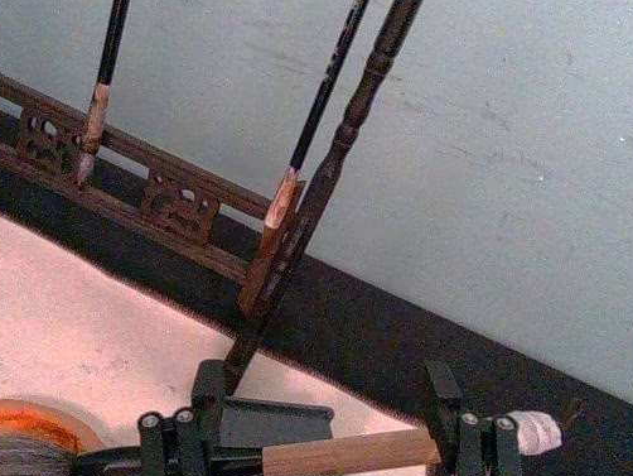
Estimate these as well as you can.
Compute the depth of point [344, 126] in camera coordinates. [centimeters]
around 26.0 cm
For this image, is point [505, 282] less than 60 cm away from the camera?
yes
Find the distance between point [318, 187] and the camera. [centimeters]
around 27.2 cm
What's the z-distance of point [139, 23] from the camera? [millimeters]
around 427 mm
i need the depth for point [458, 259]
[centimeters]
around 45.1 cm
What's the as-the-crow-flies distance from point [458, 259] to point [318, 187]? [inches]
around 8.8 in
